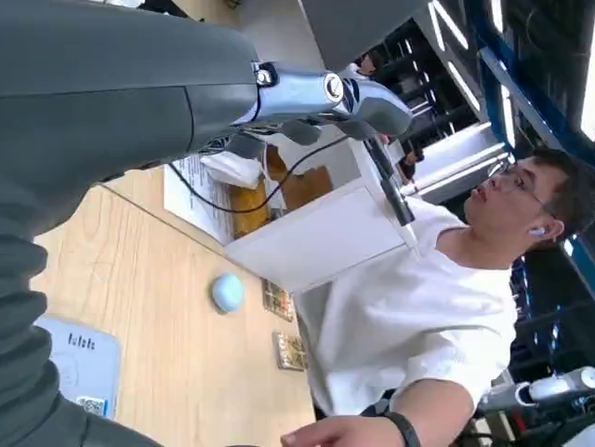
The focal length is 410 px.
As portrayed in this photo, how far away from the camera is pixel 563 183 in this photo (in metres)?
0.670

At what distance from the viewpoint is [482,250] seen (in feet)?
2.410

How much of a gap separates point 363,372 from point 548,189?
46.1 cm

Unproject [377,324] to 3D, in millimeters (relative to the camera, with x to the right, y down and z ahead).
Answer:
(148, 186, 739)

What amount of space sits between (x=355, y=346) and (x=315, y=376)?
4.08 inches

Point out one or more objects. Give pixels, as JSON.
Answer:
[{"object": "sensor", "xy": [87, 358]}]

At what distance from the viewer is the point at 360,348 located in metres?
0.749

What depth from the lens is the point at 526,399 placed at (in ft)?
5.759

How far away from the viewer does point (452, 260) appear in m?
0.751

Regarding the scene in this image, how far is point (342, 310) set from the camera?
31.11 inches

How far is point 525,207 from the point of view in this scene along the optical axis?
2.262ft

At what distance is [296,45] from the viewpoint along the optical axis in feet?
3.502

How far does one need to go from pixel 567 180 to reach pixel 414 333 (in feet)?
1.216

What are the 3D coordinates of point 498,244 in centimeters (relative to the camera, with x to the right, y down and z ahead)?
(36.5, 3.8, 71.9)

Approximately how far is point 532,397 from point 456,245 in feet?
4.713
